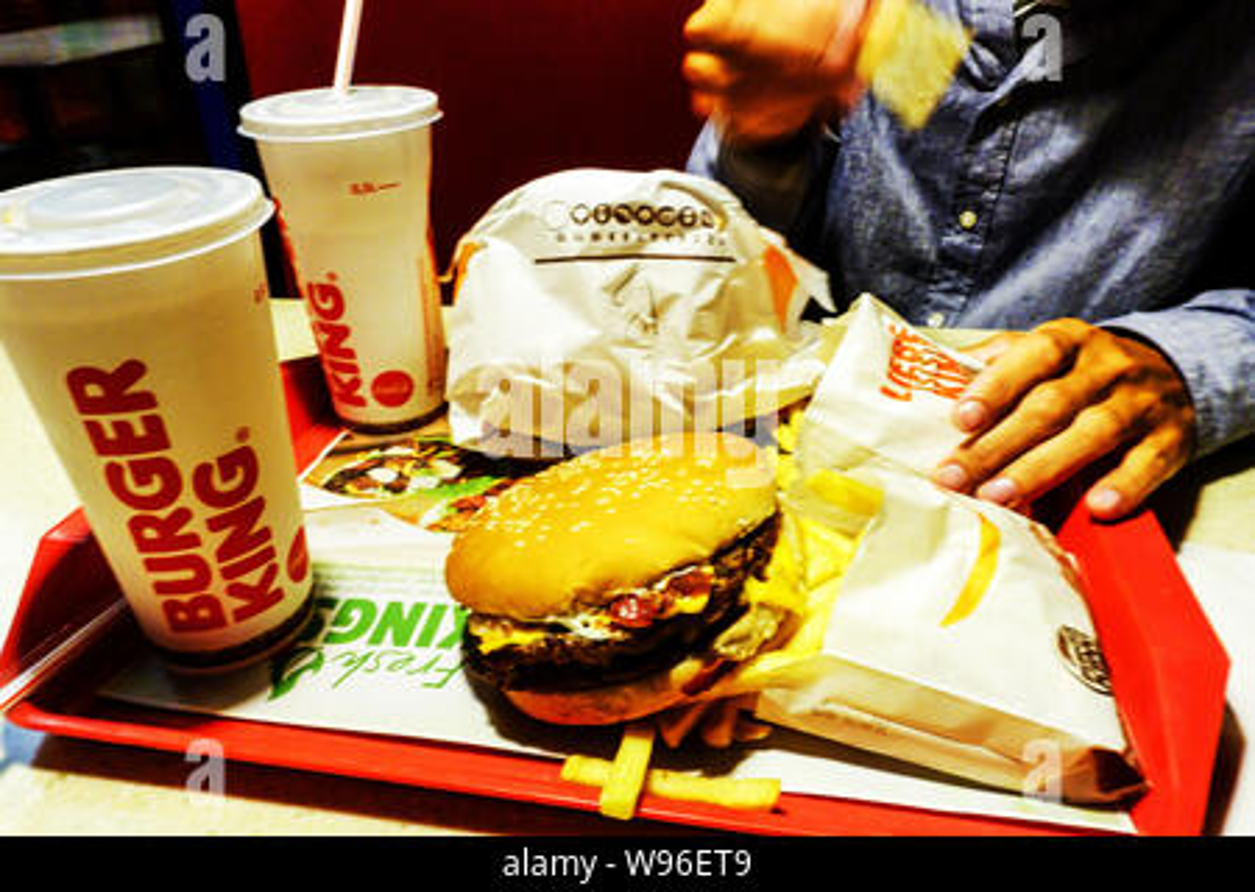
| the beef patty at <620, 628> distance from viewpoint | 33.2 cm |
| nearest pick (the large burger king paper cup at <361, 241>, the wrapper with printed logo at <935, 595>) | the wrapper with printed logo |
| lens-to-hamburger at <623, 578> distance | 34.0 cm |
